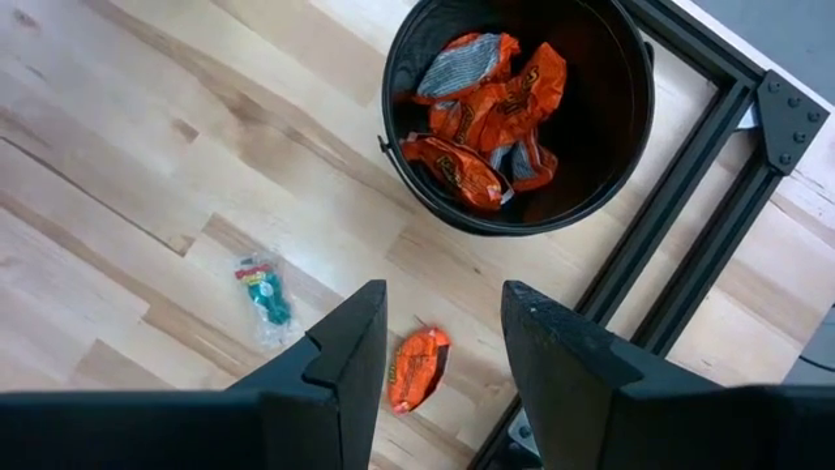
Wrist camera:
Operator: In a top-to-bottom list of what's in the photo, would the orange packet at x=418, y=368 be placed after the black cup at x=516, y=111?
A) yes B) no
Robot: A
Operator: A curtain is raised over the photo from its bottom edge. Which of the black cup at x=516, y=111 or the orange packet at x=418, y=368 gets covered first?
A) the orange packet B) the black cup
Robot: A
